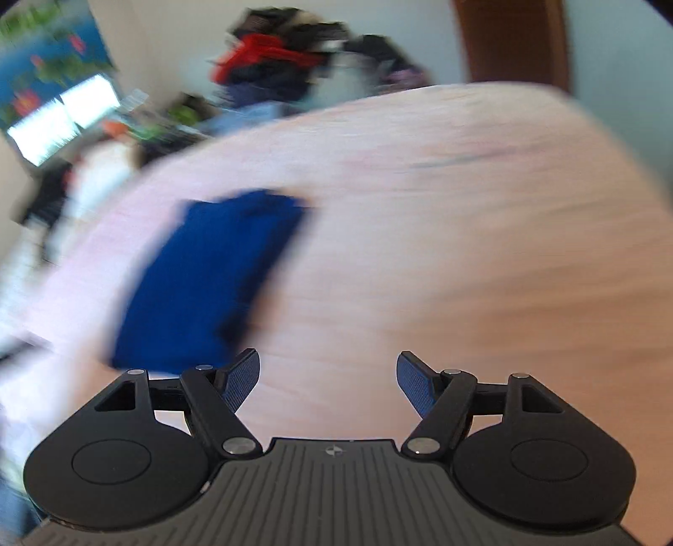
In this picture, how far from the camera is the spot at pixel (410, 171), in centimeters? 40.1
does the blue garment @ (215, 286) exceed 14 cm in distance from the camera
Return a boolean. True
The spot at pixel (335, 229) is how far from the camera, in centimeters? 35.7
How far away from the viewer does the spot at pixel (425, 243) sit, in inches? 11.8
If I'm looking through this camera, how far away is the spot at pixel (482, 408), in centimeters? 8.0
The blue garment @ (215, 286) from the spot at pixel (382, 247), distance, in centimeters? 17.4
